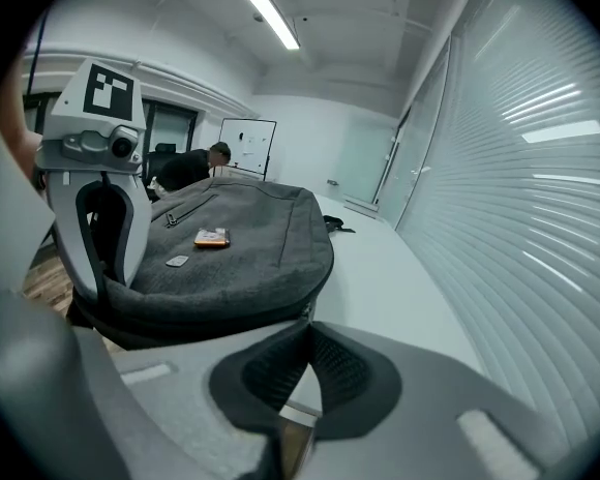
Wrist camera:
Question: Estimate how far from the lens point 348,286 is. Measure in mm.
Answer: 237 millimeters

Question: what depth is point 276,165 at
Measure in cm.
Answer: 312.2 centimeters

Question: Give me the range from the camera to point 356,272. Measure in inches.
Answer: 11.1 inches

